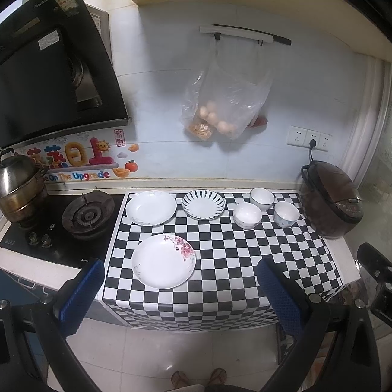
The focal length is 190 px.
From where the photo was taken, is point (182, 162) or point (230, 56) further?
point (182, 162)

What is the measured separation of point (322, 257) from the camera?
613mm

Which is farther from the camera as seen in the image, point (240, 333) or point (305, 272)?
point (240, 333)

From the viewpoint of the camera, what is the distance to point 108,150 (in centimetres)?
69.5

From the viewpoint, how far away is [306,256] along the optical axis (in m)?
0.62

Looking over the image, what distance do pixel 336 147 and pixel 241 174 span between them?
57.5 centimetres

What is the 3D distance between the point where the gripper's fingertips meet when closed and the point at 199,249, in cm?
53.0

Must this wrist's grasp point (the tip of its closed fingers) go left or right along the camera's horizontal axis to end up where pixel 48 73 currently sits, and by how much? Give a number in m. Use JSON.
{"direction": "left", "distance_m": 0.335}

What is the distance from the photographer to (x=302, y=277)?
550 millimetres

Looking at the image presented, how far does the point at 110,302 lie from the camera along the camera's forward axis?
0.45m

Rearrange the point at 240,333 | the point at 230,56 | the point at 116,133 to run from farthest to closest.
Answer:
1. the point at 240,333
2. the point at 116,133
3. the point at 230,56

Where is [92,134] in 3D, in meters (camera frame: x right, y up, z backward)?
(-0.413, 0.256, -0.633)

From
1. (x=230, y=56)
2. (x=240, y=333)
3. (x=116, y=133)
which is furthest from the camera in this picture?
(x=240, y=333)

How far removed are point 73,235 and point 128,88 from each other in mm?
600

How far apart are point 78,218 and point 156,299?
46.9cm

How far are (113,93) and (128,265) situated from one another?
0.55 metres

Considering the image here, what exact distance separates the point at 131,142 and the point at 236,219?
521mm

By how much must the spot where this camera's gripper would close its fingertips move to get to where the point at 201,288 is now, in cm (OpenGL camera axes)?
(3.4, -24.6, -39.8)

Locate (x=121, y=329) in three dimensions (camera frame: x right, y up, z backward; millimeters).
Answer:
(-506, -947, -976)

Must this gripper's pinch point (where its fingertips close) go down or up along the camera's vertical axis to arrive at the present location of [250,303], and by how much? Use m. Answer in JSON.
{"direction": "down", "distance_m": 0.288}

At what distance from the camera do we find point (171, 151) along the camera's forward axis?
0.74 metres

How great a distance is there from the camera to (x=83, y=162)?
0.71 metres

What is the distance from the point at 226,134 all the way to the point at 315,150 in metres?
0.51

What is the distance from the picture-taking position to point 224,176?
0.85 metres

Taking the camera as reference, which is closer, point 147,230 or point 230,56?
point 230,56

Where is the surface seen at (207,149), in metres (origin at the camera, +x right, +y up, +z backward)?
(0.049, 0.193, -0.746)

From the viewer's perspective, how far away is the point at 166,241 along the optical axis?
637mm
